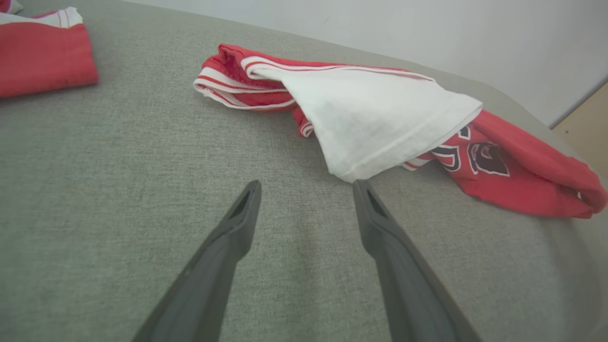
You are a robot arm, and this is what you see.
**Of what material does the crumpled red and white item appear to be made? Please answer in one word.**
Fabric

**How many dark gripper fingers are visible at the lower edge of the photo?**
Two fingers

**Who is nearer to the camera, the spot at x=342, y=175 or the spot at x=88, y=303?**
spot at x=88, y=303

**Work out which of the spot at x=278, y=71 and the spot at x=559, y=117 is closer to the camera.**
spot at x=278, y=71

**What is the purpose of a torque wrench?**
A torque wrench is used to tighten a fastener to a specified torque.

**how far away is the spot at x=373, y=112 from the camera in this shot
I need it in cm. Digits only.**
14.8

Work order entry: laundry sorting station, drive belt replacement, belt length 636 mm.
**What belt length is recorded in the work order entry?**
636 mm

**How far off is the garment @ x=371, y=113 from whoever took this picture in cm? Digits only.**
14.7

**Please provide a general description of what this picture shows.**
Red and white garments lie on a grey surface in front of a pair of dark gripper fingers.

